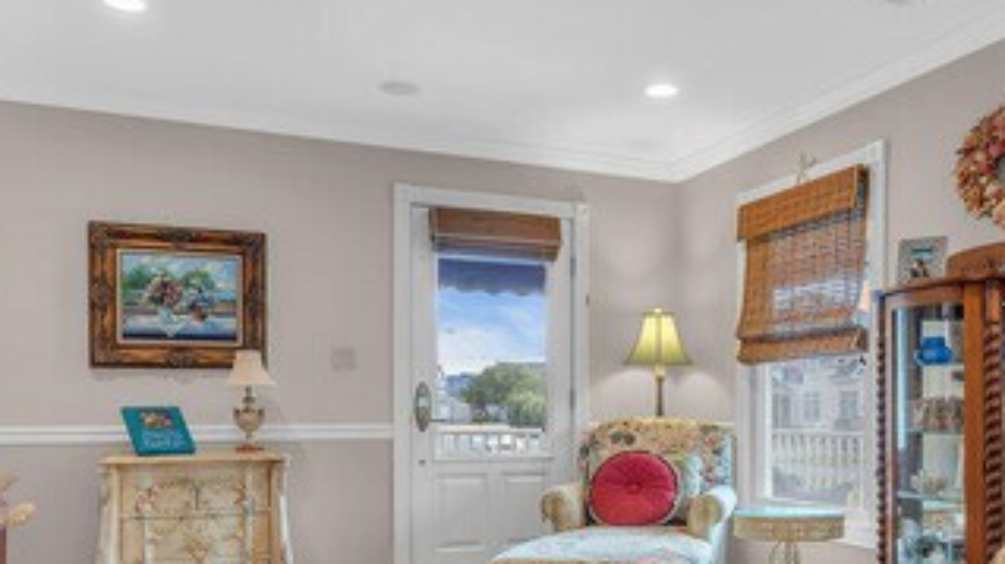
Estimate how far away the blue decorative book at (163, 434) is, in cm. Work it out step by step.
Edge pixels: (125, 431), (191, 431)
Real span ≈ 29.7 cm
Apparent span = 191 − 125 = 66 px
Focal length ≈ 910 px
Depth = focal length × real span ÷ apparent span = 910 × 29.7 ÷ 66 = 409.5 cm
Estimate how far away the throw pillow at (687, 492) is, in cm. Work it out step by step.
Edge pixels: (683, 454), (683, 523)
Real span ≈ 32.9 cm
Apparent span = 523 − 454 = 69 px
Depth = focal length × real span ÷ apparent span = 910 × 32.9 ÷ 69 = 433.9 cm
